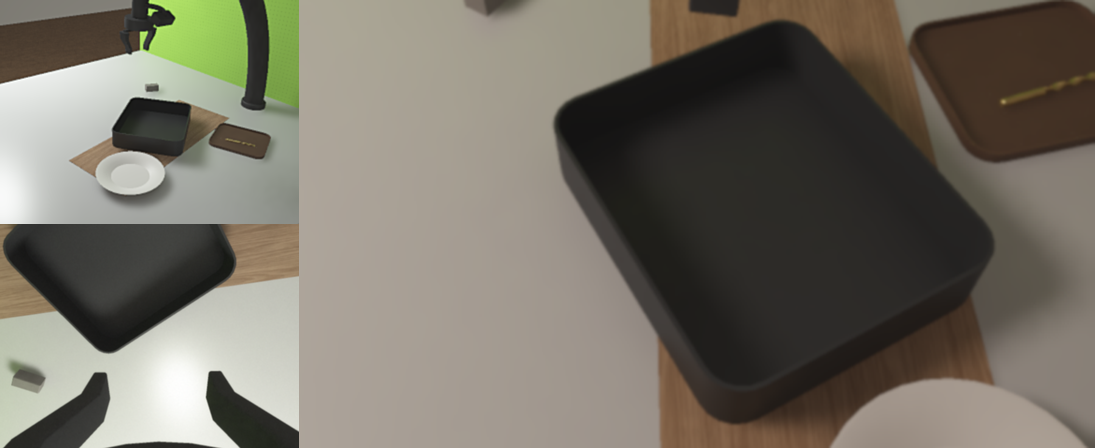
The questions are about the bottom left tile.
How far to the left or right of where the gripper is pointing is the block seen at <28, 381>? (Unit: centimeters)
25.0 cm left.
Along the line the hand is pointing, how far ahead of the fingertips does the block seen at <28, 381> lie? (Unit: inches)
9.5 in.
